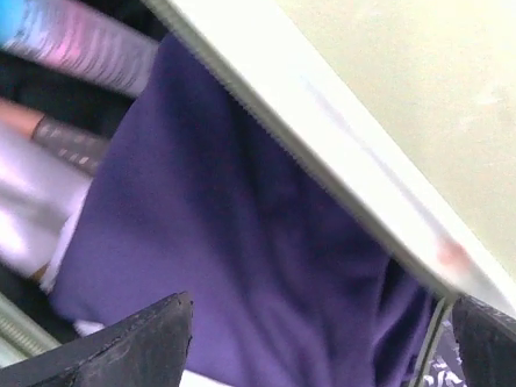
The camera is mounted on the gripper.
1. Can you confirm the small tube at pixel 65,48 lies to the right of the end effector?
no
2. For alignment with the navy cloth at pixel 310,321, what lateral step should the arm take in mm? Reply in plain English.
Should be 9 mm left.
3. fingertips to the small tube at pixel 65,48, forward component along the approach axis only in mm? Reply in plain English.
204 mm along the approach axis.
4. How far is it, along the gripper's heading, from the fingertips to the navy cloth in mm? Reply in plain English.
71 mm from the fingertips.
